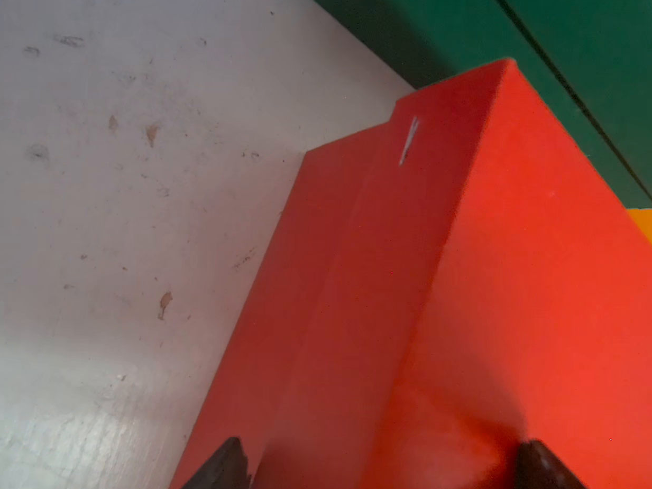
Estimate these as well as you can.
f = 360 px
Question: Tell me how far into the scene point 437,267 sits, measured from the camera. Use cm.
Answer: 6.7 cm.

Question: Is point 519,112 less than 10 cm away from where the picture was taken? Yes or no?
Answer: Yes.

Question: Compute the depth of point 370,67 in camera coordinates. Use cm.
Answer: 19.0 cm.

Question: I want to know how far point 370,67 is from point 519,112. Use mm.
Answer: 131 mm.

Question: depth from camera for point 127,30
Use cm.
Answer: 14.6 cm.

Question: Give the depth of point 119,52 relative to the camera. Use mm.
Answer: 145 mm.

